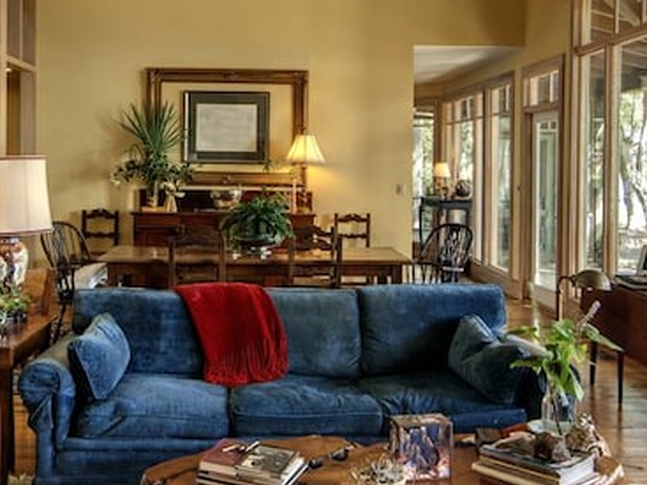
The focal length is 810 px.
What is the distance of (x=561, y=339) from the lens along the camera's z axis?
259cm

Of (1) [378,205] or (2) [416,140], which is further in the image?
(2) [416,140]

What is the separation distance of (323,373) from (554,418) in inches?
56.3

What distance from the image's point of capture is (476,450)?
112 inches

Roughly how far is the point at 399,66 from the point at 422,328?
18.5 ft

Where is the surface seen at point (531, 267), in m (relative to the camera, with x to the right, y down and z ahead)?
(2.21, 0.25, 8.96)

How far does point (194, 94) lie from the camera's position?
886 cm

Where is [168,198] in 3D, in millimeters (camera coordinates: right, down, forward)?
(-1698, -484, 8734)

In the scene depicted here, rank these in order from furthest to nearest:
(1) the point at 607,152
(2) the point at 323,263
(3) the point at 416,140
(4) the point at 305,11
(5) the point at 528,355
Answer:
(3) the point at 416,140
(4) the point at 305,11
(1) the point at 607,152
(2) the point at 323,263
(5) the point at 528,355

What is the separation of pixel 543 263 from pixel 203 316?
571 centimetres

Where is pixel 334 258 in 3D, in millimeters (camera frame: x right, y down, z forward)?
(63, 106, 5814)

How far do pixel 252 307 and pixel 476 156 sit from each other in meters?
7.38

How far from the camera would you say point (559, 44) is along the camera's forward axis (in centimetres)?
799

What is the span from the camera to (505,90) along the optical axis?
977 centimetres

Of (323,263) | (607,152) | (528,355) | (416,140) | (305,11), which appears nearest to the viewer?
(528,355)

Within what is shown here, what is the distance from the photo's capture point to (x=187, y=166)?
8.81 m

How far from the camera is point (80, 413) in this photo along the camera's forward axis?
3.25 meters

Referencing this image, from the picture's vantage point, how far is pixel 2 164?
3.46 m

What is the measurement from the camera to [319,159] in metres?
8.63

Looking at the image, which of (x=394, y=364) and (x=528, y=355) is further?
(x=394, y=364)

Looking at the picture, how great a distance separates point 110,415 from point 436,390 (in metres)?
1.40

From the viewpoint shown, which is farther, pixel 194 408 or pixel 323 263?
pixel 323 263

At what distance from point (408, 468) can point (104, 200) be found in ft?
22.9
